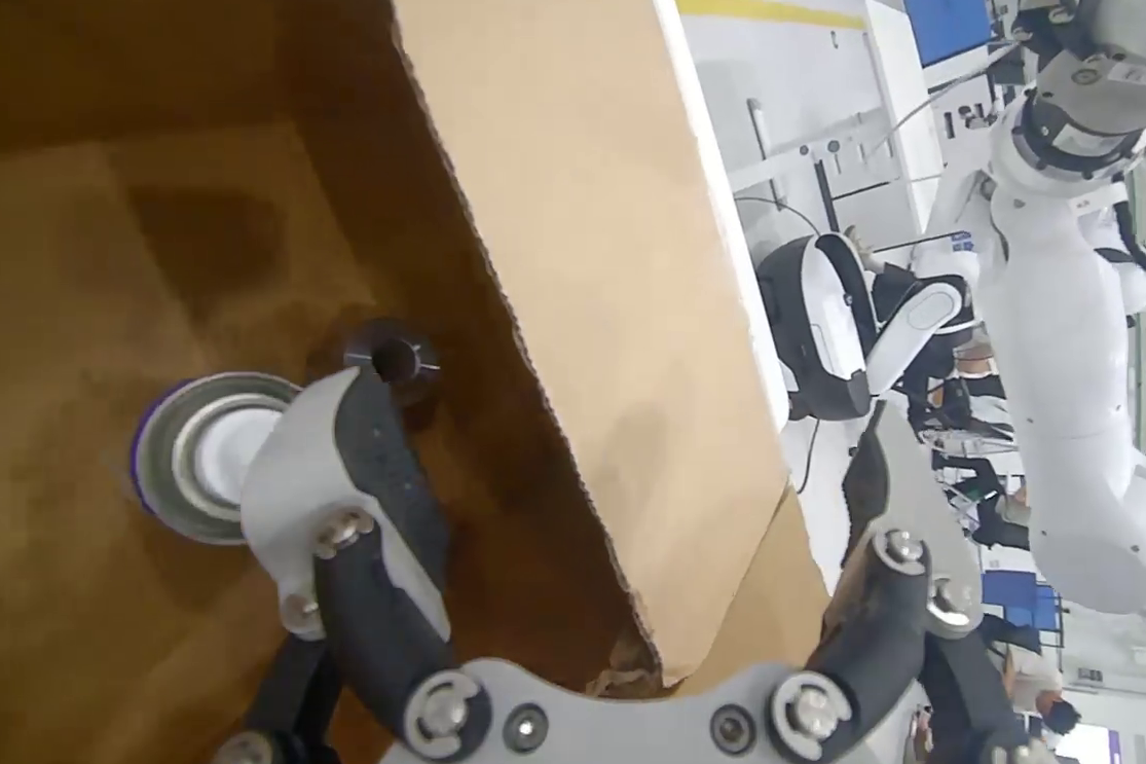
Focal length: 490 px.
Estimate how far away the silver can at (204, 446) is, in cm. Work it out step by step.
True size ≈ 3.9 cm
Endpoints: (174, 531), (232, 372)
Apparent size = √((232 - 174)² + (531 - 372)²) = 169 px
Distance = focal length · true size / apparent size = 490 · 3.9 / 169 = 11.3 cm
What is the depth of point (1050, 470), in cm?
38.1
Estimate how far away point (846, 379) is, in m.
1.76
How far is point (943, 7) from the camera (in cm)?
425.7
